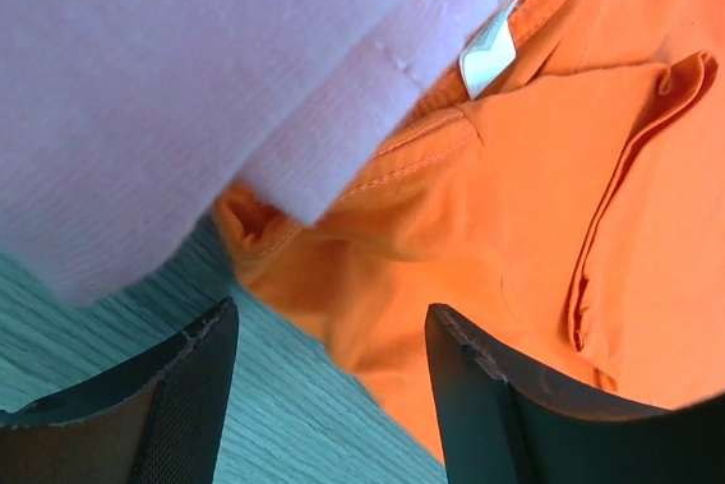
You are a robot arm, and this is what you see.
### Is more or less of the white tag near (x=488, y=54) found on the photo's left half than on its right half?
less

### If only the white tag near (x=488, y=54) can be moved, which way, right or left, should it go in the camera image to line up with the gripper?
left

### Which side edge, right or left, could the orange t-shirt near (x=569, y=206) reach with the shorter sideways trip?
right

